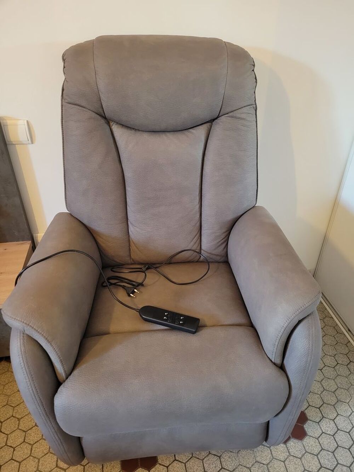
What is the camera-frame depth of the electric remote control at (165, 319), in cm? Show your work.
Opposite edges: (138, 311), (198, 327)
Physical size parallel to the image plane ≈ 16.5 cm
Size in pixels = √((198 − 138)² + (327 − 311)²) = 62 px
Focal length ≈ 350 px
Depth = focal length × physical size ÷ size in pixels = 350 × 16.5 ÷ 62 = 93.1 cm
